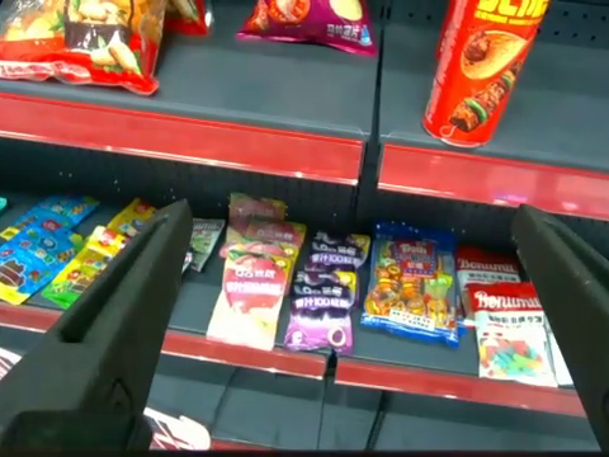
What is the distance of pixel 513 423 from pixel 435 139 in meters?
0.910

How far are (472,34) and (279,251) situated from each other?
0.516 m

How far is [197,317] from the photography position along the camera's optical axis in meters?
0.692

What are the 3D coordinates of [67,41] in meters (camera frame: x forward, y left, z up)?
(0.386, 0.213, 0.169)

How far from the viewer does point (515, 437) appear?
0.951 metres

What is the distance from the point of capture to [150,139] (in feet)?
1.246

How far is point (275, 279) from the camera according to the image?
0.707 m

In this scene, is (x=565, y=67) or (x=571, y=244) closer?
(x=571, y=244)

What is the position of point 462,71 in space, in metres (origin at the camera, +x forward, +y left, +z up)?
(0.327, -0.127, 0.125)

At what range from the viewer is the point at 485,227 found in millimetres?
805

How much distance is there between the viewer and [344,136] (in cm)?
35.8

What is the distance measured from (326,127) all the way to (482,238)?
23.01 inches

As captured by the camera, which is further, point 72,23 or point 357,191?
point 357,191

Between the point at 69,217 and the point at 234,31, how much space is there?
51.4cm

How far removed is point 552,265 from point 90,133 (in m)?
0.396

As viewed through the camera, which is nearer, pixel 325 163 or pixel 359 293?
pixel 325 163

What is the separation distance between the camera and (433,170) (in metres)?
0.359

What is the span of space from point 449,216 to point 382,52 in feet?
1.323

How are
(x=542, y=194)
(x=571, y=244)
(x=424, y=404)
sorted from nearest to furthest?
(x=571, y=244)
(x=542, y=194)
(x=424, y=404)

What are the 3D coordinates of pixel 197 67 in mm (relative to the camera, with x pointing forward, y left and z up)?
(441, 111, 168)

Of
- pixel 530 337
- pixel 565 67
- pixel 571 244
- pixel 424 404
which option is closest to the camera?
pixel 571 244

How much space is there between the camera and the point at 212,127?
1.204 ft

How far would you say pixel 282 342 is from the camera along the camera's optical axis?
0.662 meters
